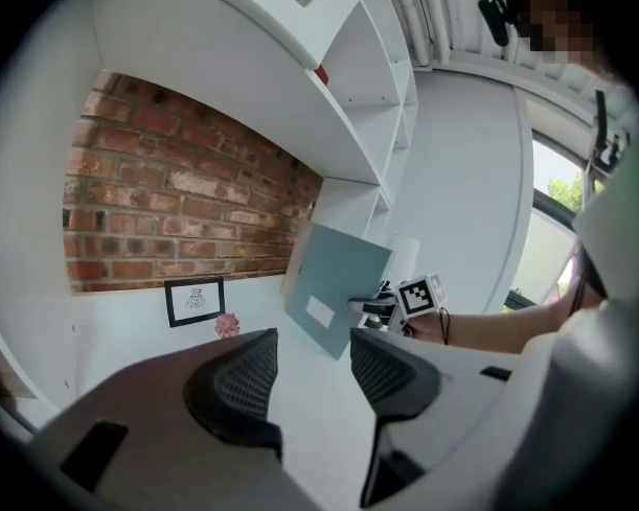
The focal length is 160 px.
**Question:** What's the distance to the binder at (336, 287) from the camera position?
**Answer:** 0.41 metres

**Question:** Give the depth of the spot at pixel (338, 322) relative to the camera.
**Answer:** 0.40 metres

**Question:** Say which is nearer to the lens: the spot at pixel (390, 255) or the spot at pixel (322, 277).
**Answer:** the spot at pixel (390, 255)

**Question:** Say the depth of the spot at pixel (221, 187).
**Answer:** 0.37 metres

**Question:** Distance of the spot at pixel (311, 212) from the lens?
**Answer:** 0.73 metres

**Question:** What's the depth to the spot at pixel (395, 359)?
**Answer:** 0.06 metres

